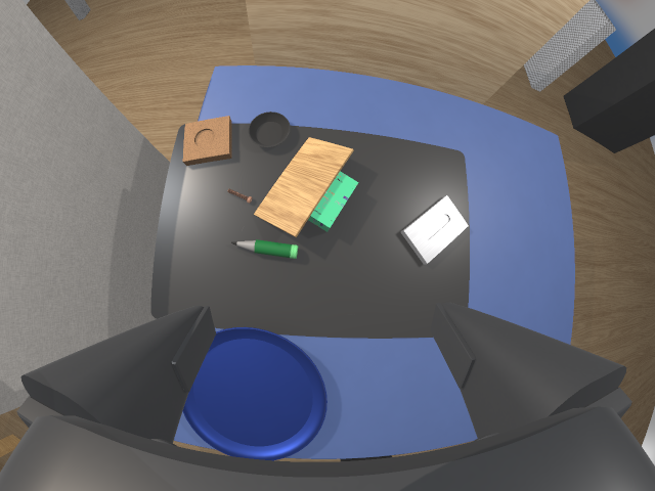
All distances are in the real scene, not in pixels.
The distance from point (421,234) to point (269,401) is 0.321 m.
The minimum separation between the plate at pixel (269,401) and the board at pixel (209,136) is 0.240 m.
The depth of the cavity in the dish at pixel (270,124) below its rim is 0.013 m.
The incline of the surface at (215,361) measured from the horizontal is 0 degrees.
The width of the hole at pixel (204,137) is 0.033 m.
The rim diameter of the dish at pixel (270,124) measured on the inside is 0.060 m.
